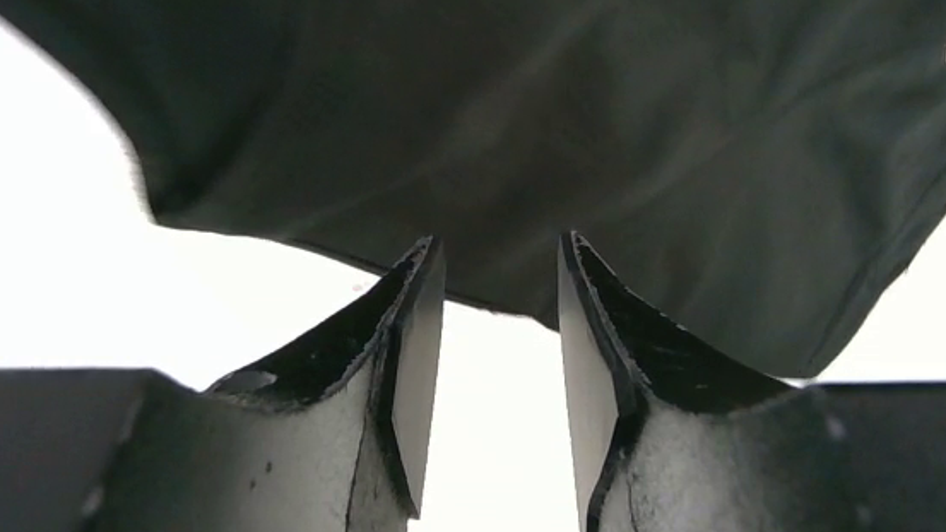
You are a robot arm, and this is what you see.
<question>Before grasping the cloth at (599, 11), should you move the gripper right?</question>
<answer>yep</answer>
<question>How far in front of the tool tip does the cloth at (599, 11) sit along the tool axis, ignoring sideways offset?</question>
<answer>roughly 7.9 cm</answer>
